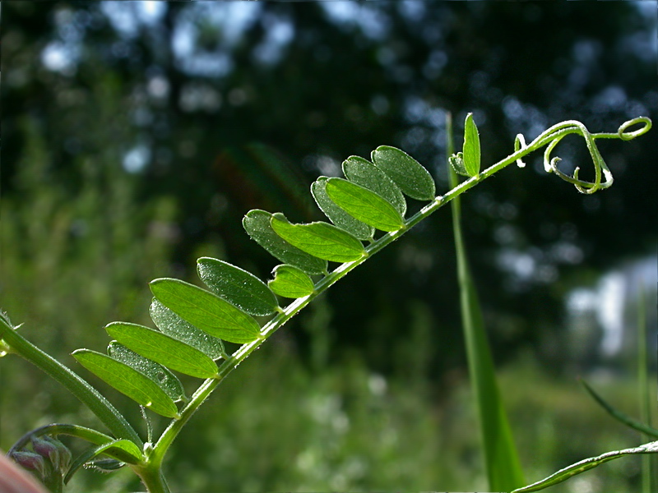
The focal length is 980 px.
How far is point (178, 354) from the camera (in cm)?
14.8
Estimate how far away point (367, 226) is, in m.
0.160
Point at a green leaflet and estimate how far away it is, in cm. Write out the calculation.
Location: (163, 349)
Edges: (106, 325), (216, 372)
Size in pixels = √((216 − 106)² + (372 − 325)²) = 120 px
Real size ≈ 1.8 cm
Depth = focal length × real size / size in pixels = 980 × 1.8 / 120 = 14.7 cm
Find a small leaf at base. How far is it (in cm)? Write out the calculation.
Location: (127, 381)
Edges: (76, 350), (178, 412)
Size in pixels = √((178 − 76)² + (412 − 350)²) = 119 px
Real size ≈ 1.8 cm
Depth = focal length × real size / size in pixels = 980 × 1.8 / 119 = 14.8 cm
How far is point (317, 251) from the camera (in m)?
0.154
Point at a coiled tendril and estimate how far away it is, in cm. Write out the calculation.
Location: (590, 141)
Edges: (517, 159), (651, 126)
Size in pixels = √((651 − 517)² + (159 − 126)²) = 138 px
Real size ≈ 2.0 cm
Depth = focal length × real size / size in pixels = 980 × 2.0 / 138 = 14.2 cm
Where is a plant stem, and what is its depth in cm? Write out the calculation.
Location: (375, 249)
Edges: (153, 446), (642, 117)
Size in pixels = √((642 − 153)² + (446 − 117)²) = 589 px
Real size ≈ 8.6 cm
Depth = focal length × real size / size in pixels = 980 × 8.6 / 589 = 14.3 cm
